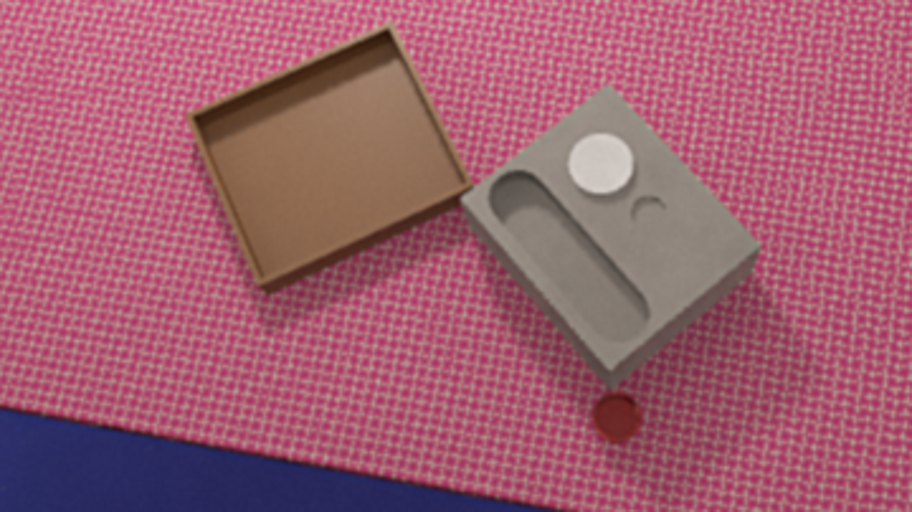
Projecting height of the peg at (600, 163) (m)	0.007
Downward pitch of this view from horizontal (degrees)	70
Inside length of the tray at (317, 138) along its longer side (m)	0.201
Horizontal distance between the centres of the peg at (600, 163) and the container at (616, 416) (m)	0.207
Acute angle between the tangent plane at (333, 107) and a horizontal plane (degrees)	0
